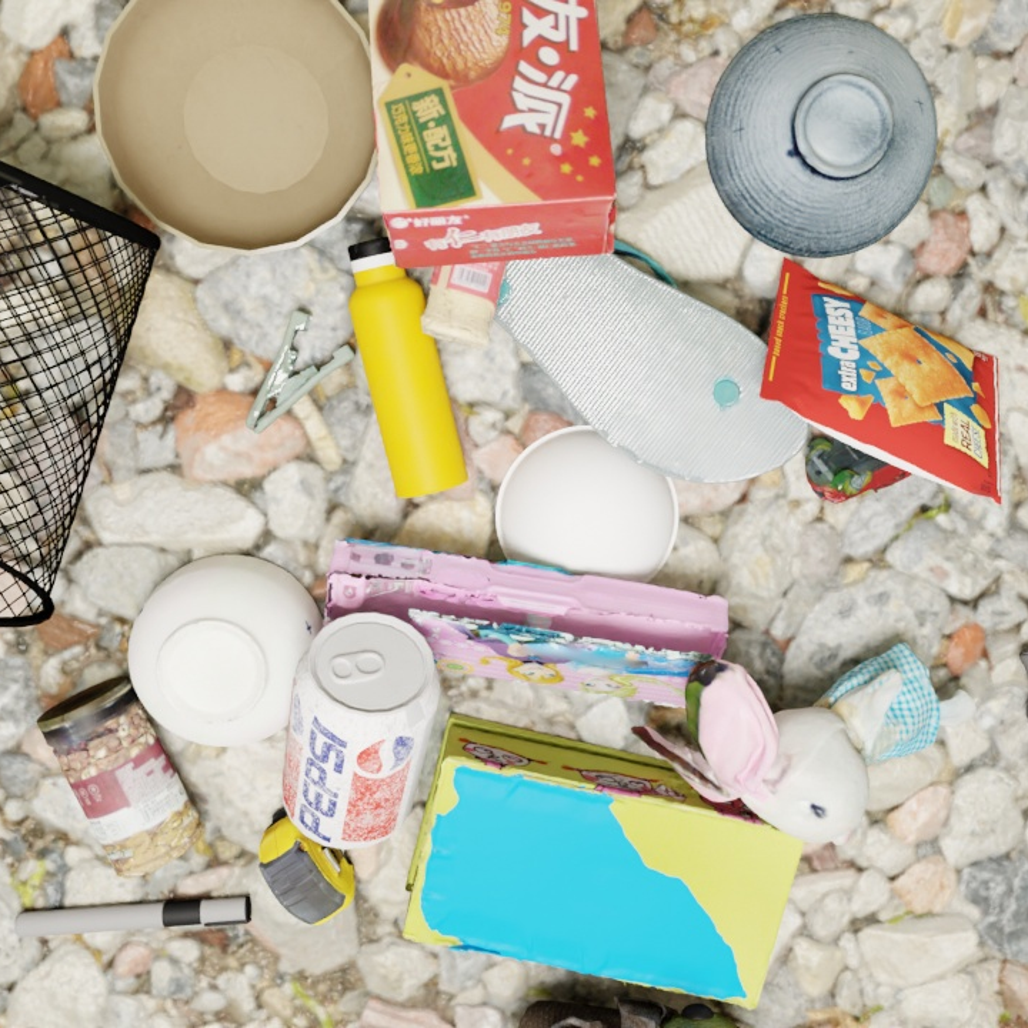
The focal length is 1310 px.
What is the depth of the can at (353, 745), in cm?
73.3
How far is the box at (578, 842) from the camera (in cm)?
78.8
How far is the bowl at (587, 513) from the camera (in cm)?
76.9
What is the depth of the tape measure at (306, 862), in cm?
78.2
